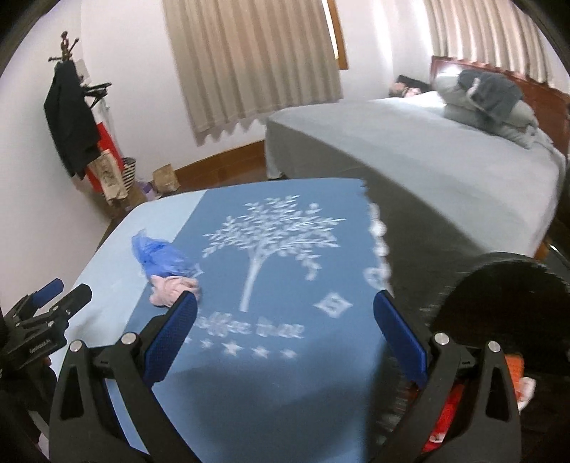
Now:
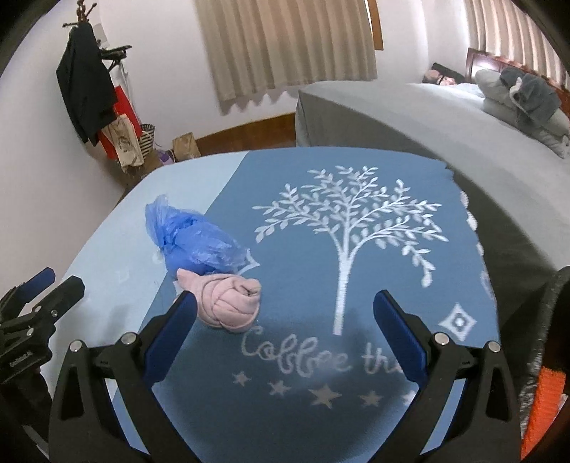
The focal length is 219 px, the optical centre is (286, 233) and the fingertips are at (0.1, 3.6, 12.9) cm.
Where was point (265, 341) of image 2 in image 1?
[201, 316]
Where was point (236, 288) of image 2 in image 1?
[183, 283]
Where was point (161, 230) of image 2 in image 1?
[142, 253]
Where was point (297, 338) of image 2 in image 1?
[219, 314]
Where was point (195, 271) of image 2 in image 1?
[161, 276]
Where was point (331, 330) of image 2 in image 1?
[239, 309]
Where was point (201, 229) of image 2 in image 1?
[166, 251]
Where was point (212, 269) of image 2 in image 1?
[172, 275]
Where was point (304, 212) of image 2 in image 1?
[236, 236]
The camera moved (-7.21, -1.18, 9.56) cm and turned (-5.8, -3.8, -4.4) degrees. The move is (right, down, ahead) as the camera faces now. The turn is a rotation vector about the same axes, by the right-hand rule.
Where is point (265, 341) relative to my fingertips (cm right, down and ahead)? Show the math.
Match in image 1: (201, 316)
Lens distortion: noticeable, but triangulation still works here
Without the rotation = (201, 316) rotated by (5.8, 3.8, 4.4) degrees = (215, 284)
Parallax in y = 284 - 341 = -57 px
Pixels from centre = 284 - 233 = 51 px
Depth = (focal length · move down - pixels from centre · move ahead) / parallax = (219 · (-1.18) - 51 · 9.56) / (-57) = (-258.42 - 487.56) / (-57) = -745.98 / (-57) = 13.1 cm
Right of the camera ≈ -1.4 cm
Down from the camera ≈ 7.1 cm
From the fingertips = (right, down, depth) - fingertips = (-1.4, 7.1, 13.1) - (0.1, 3.6, 12.9) = (-1.5, 3.5, 0.2) cm
Between the fingers? no
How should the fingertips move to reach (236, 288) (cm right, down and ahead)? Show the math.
Match in image 1: (183, 283)
Lens distortion: too large to triangulate
Depth ≈ 14.1 cm
Right of the camera ≈ -3.4 cm
Down from the camera ≈ 3.7 cm
From the fingertips = (right, down, depth) - fingertips = (-3.4, 3.7, 14.1) - (0.1, 3.6, 12.9) = (-3.5, 0.1, 1.2) cm
Between the fingers? maybe
